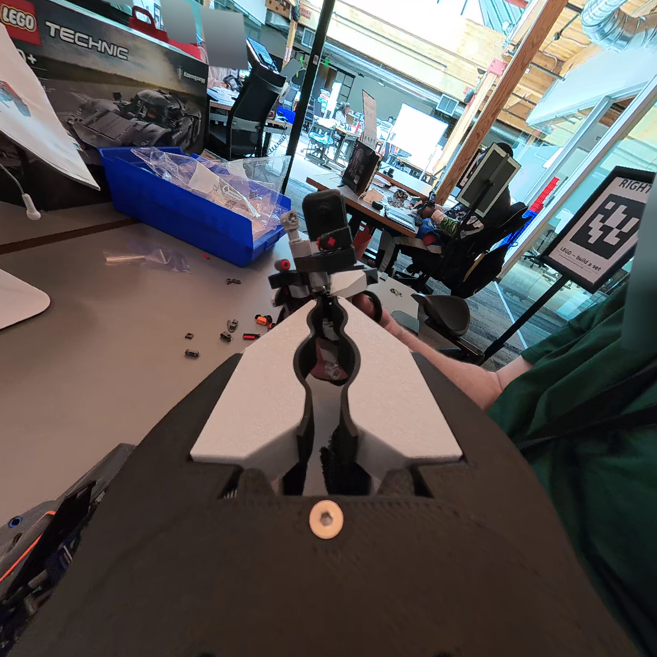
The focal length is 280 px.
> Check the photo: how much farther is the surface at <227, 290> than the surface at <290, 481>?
The surface at <227, 290> is more remote from the camera than the surface at <290, 481> by 194 mm.
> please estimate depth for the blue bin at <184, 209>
The estimated depth of the blue bin at <184, 209> from the camera is 482 mm.
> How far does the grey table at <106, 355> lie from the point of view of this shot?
Along the camera's viewing axis, the grey table at <106, 355> is 306 mm out.
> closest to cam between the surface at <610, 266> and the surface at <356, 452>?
Of the surface at <610, 266> and the surface at <356, 452>, the camera is closer to the surface at <356, 452>.
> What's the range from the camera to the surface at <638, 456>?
The z-distance from the camera to the surface at <638, 456> is 221 mm.
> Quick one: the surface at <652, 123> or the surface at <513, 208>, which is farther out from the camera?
Comparing how far the surface at <513, 208> and the surface at <652, 123> are from the camera, the farther is the surface at <652, 123>.
